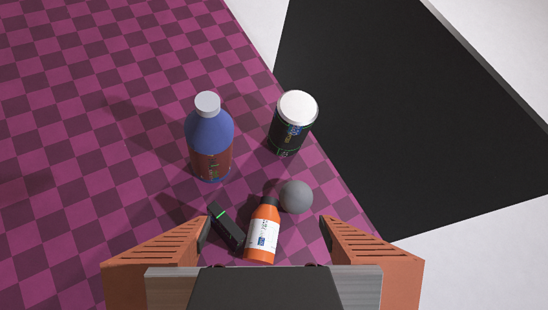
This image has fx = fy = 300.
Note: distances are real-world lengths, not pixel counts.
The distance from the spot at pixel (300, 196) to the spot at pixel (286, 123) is 116 millimeters.
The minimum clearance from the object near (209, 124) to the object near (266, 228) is 71 millimeters.
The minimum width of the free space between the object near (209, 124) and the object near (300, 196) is 93 millimeters.
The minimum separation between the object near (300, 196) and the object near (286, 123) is 56 millimeters.
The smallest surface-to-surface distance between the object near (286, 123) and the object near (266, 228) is 91 millimeters.
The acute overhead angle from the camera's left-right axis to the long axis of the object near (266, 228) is 80 degrees.
